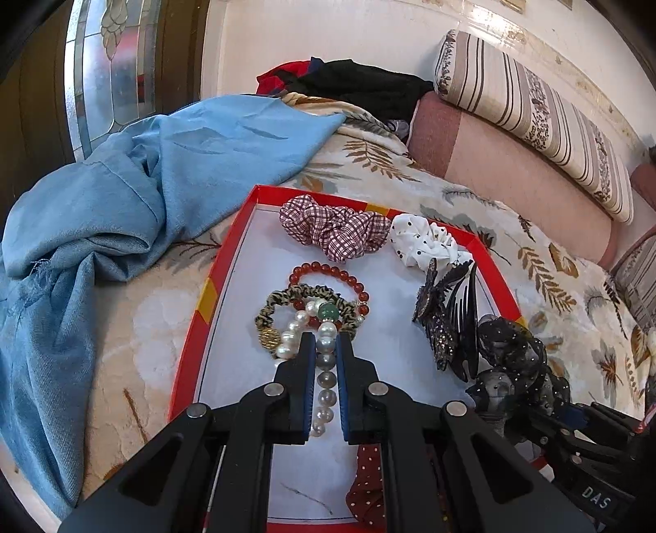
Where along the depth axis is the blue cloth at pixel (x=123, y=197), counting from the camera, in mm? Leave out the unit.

158

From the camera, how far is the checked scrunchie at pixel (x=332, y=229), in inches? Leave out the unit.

7.6

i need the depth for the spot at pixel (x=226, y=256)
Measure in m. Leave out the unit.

0.175

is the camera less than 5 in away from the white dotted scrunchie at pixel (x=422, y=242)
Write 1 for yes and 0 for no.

0

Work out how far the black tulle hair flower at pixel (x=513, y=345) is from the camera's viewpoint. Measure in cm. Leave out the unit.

12.1

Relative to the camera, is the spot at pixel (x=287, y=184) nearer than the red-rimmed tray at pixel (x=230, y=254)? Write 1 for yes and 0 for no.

0

